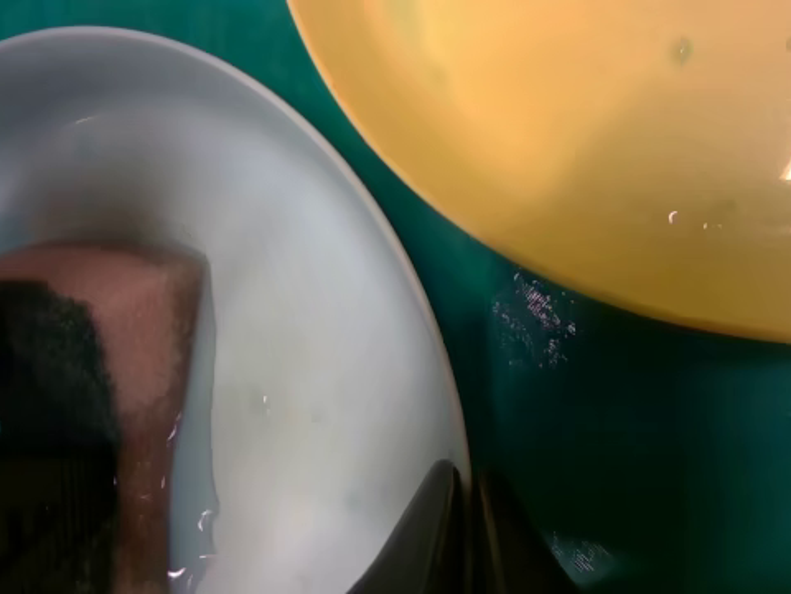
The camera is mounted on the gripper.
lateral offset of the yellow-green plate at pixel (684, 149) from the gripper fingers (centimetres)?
3.8 cm to the right
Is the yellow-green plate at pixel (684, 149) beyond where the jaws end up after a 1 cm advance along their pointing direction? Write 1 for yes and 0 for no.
1
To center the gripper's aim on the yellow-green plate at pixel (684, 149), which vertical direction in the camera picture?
up
